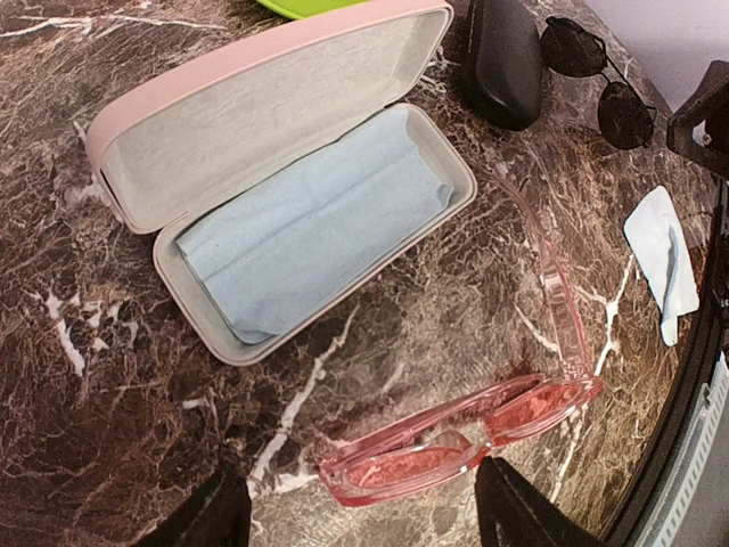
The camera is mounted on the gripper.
the light blue cloth located at (275, 253) separation from fingertips = 4.3 inches
gripper translation to the pink case located at (203, 131) = 2.4 inches to the left; 3.2 inches up; 3.2 inches forward
fingers-to-black case located at (502, 63) vertical offset, gripper frame = 5.0 inches up
forward reach from the gripper tips to the black case located at (502, 63) = 7.8 inches
the black case located at (502, 63) left or right of hand = right
